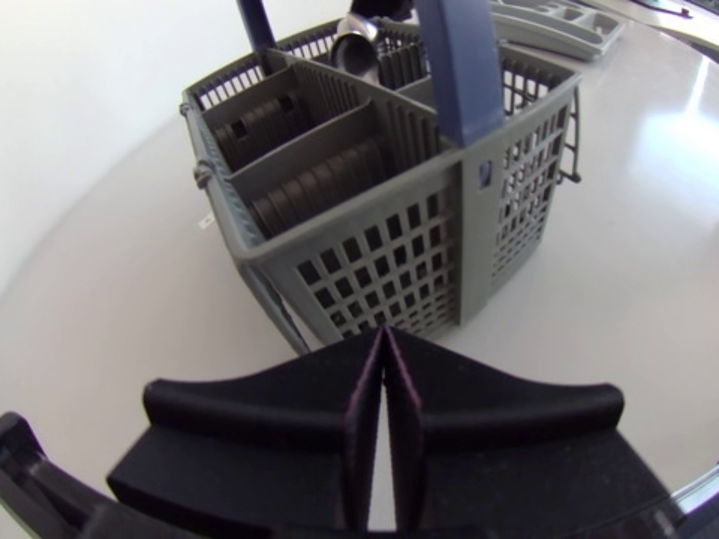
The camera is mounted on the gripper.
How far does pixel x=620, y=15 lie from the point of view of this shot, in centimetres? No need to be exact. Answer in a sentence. The range from the camera to pixel x=620, y=15 is 54 cm.
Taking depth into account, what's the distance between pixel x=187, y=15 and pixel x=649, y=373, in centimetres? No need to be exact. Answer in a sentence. The 3D distance between pixel x=187, y=15 and pixel x=649, y=373 comes to 77 cm.
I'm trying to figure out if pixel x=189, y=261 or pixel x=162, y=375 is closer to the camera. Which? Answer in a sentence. From the camera's viewpoint, the closer of pixel x=189, y=261 and pixel x=162, y=375 is pixel x=162, y=375.
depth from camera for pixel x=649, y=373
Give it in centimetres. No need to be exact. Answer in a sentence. Looking through the camera, pixel x=649, y=373 is about 13 cm away.
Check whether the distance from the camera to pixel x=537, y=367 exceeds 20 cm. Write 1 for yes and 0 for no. 0
